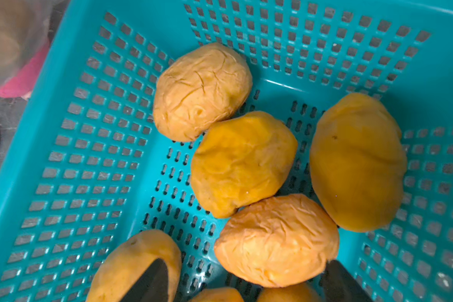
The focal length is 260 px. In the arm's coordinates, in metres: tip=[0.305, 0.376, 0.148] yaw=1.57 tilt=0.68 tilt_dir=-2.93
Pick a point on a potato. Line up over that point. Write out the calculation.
Potato: pixel (277, 242)
Spot straight below the gripper: (270, 231)
Error right in the image ~ 0.005 m
Error up in the image ~ -0.006 m
Image right, in the arm's axes = (cos(yaw), sin(yaw)) = (cos(1.57), sin(1.57)) = (0.001, 1.000)
Image up, in the arm's axes = (-sin(yaw), cos(yaw)) = (-1.000, 0.001)
Move = error right * image right + error up * image up = 0.005 * (0.001, 1.000) + (-0.006) * (-1.000, 0.001) = (0.006, 0.005) m
Goal = tip + move = (0.305, 0.376) + (0.006, 0.005) = (0.311, 0.381) m
Distance to move = sqrt(0.006**2 + 0.005**2) = 0.008 m
Lined up already (within 0.02 m)? 0.008 < 0.02, so yes
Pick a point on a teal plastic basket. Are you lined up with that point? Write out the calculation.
Teal plastic basket: pixel (336, 27)
Spot straight below the gripper: (270, 231)
Error right in the image ~ 0.044 m
Error up in the image ~ 0.115 m
Image right, in the arm's axes = (cos(yaw), sin(yaw)) = (cos(1.57), sin(1.57)) = (0.001, 1.000)
Image up, in the arm's axes = (-sin(yaw), cos(yaw)) = (-1.000, 0.001)
Move = error right * image right + error up * image up = 0.044 * (0.001, 1.000) + 0.115 * (-1.000, 0.001) = (-0.115, 0.044) m
Goal = tip + move = (0.305, 0.376) + (-0.115, 0.044) = (0.190, 0.420) m
Distance to move = sqrt((-0.115)**2 + 0.044**2) = 0.123 m
Lined up (within 0.02 m)? 0.123 >= 0.02, so no
